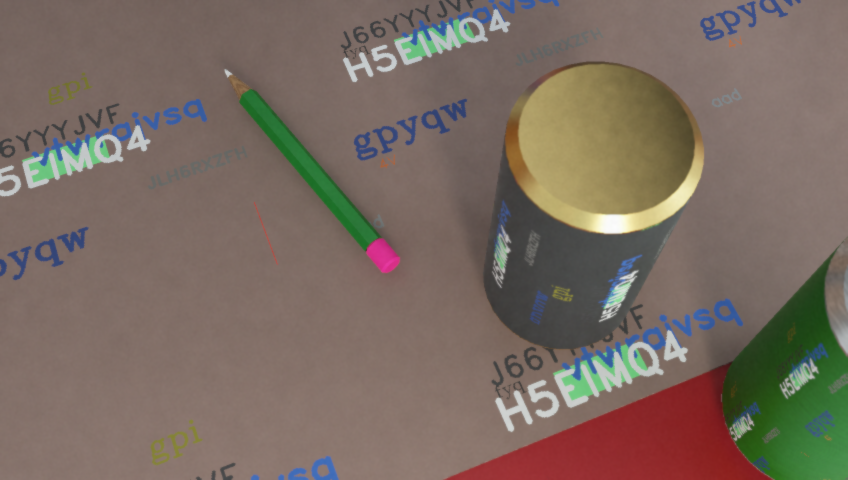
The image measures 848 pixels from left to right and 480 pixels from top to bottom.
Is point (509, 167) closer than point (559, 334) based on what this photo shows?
Yes

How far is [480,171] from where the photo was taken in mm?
458

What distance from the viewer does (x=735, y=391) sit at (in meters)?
0.389

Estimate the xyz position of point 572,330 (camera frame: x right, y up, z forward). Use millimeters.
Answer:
(60, -36, 395)

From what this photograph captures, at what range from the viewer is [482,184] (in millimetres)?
455

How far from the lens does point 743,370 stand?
15.05 inches

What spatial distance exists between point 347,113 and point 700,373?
200 millimetres

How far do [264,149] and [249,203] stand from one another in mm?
29

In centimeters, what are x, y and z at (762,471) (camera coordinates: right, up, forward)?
(13.5, -9.2, 39.4)

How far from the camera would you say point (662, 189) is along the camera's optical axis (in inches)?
12.43

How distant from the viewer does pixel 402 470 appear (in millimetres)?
398

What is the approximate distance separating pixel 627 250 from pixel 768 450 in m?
0.111

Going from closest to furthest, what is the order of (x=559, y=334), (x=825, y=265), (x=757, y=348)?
(x=825, y=265)
(x=757, y=348)
(x=559, y=334)

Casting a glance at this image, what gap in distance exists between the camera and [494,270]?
1.295 feet

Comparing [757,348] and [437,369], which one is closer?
[757,348]

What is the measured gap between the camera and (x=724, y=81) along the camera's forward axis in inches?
18.91

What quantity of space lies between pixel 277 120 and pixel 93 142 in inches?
3.45
